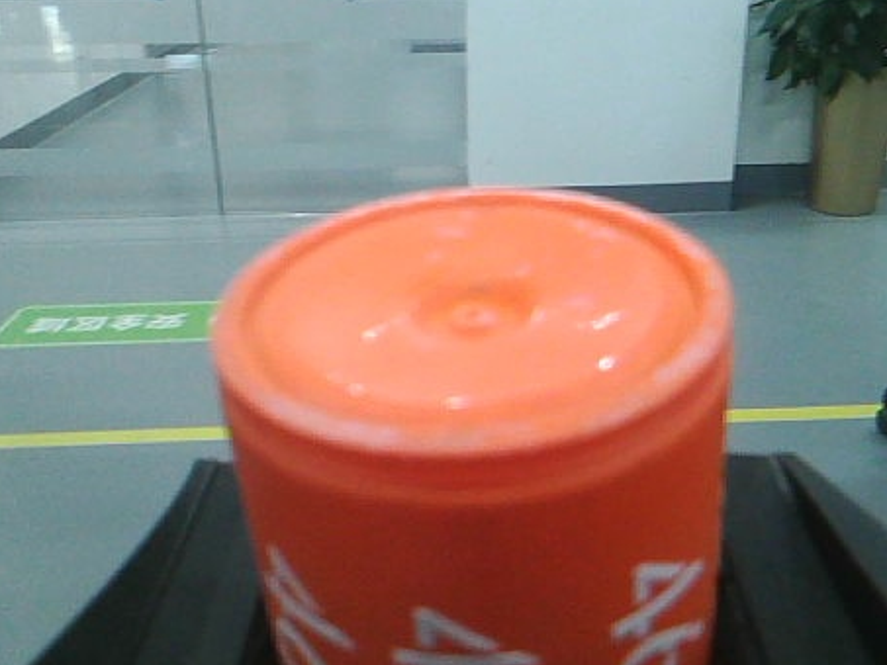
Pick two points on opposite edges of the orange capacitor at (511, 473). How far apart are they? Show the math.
Physical size ≈ 4.0 cm
Endpoints: (237, 473), (721, 473)
Apparent size = 721 - 237 = 484 px
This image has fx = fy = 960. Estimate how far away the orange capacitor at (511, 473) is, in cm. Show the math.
Depth = focal length * physical size / apparent size = 960 * 4.0 / 484 = 7.9 cm
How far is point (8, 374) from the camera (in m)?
2.421
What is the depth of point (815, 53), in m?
3.299
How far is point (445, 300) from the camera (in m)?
0.086
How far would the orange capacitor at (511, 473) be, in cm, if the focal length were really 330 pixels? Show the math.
Depth = focal length * physical size / apparent size = 330 * 4.0 / 484 = 2.7 cm
